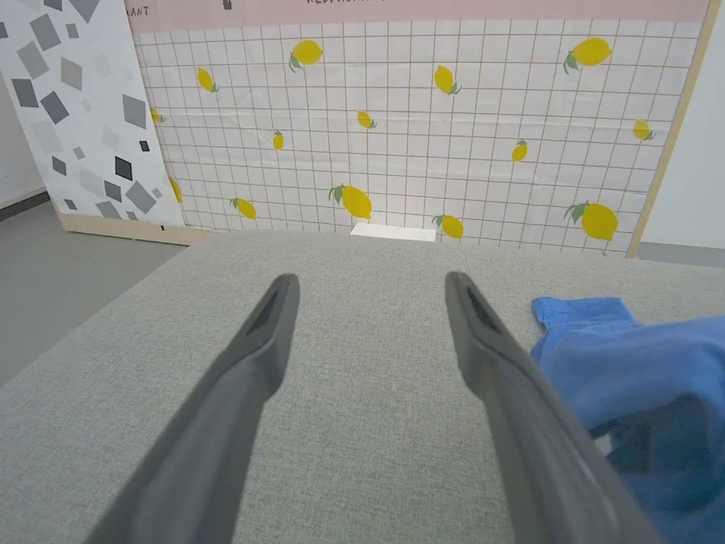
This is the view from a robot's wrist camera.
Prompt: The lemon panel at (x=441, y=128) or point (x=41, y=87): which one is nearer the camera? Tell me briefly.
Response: Looks like the lemon panel at (x=441, y=128).

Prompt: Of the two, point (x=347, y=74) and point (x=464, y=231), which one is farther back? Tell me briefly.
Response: Probably point (x=464, y=231).

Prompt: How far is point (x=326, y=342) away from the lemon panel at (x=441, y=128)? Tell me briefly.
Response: Somewhere around 70.0 cm.

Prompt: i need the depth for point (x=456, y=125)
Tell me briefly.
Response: Point (x=456, y=125) sits about 82.8 cm away.

